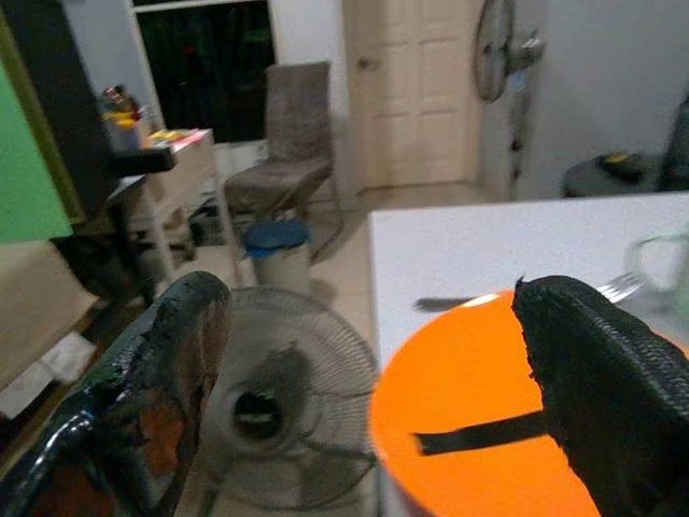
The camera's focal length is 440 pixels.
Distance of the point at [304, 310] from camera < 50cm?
Nope.
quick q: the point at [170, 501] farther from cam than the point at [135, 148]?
Nope.
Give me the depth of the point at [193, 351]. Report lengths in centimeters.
About 7.5cm.
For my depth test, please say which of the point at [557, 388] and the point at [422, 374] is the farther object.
The point at [422, 374].
